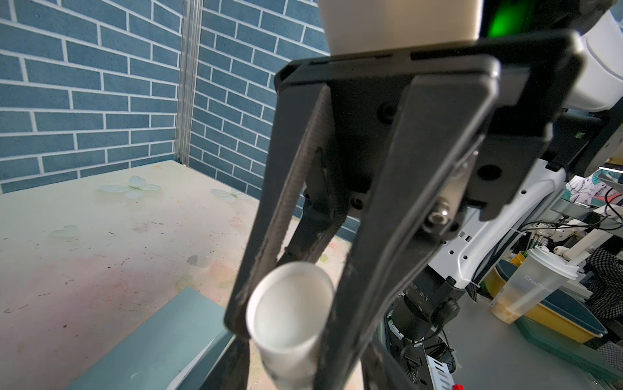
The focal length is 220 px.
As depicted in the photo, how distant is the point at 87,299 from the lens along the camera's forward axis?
0.297 meters

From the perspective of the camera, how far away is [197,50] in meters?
0.638

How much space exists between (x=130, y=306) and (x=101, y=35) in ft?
1.685

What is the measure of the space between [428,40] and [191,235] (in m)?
0.490

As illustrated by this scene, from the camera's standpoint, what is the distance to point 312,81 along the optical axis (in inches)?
2.96

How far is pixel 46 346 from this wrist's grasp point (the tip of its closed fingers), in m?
0.335

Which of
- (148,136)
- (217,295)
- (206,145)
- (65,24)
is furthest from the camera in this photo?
(206,145)

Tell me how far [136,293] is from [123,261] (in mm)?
70

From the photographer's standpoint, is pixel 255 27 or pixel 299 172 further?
pixel 255 27

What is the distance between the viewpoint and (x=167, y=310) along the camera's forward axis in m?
0.320

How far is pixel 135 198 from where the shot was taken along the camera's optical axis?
49.9 centimetres

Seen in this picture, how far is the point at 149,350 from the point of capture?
0.272 meters

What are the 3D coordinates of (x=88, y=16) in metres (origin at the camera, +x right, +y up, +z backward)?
(-0.411, 0.353, -0.420)

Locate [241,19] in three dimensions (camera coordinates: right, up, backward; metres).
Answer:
(-0.165, 0.486, -0.586)

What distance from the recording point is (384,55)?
6.8 cm

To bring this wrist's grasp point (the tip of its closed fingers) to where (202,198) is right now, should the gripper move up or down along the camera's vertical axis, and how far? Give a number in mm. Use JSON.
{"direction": "up", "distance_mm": 87}

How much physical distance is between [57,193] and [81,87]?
208 mm

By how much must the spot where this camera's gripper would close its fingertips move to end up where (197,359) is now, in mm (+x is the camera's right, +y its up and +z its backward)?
(-135, -124, -186)

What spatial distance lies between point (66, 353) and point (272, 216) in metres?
0.345

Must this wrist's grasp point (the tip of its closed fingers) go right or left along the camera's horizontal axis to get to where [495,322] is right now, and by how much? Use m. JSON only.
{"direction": "right", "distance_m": 0.519}

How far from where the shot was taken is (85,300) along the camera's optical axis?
29.6cm

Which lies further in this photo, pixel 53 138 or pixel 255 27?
pixel 255 27

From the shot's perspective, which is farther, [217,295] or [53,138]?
[53,138]

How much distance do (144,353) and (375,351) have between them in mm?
314

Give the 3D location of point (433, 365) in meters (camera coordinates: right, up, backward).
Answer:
(0.230, -0.250, -0.385)

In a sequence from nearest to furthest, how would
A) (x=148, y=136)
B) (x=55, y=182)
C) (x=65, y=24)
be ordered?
(x=65, y=24) → (x=55, y=182) → (x=148, y=136)

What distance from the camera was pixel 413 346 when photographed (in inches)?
15.25
